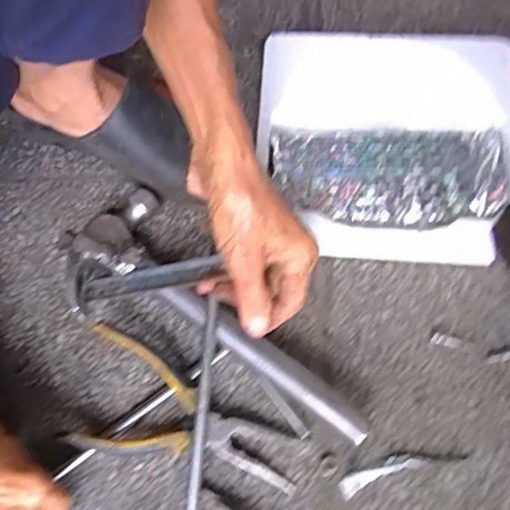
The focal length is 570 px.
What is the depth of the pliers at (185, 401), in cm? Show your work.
Opposite edges: (63, 437), (295, 490)
Actual size across the view: about 18.7 cm
Size in pixels = sqrt((295 - 63)^2 + (490 - 437)^2) = 238 px
Distance from the camera = focal length * actual size / size in pixels = 570 * 18.7 / 238 = 44.8 cm
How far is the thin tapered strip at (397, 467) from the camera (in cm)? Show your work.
Opposite edges: (343, 498), (467, 455)
Actual size across the view: about 10.1 cm
Size in pixels = sqrt((467 - 343)^2 + (498 - 455)^2) = 131 px
Distance from the camera = focal length * actual size / size in pixels = 570 * 10.1 / 131 = 43.9 cm
